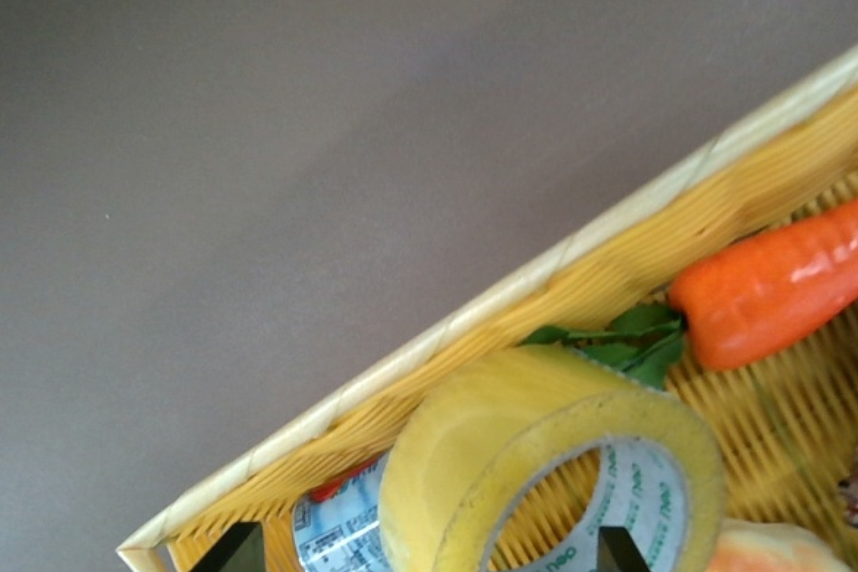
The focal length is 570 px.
Side offset from my fingertips to the tape at <522, 409>, in cm?
2.5 to the right
How far apart are the jaw tips and the orange carrot at <757, 297>, in cm? Digits only.
13.1
The small blue-labelled can or the yellow basket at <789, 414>: which one is nearer the fingertips?
small blue-labelled can
Tell me the up/down offset of the tape at <522, 409> relative to the end effector's line of sight in the wrist image. I need it in cm.
3.7 up
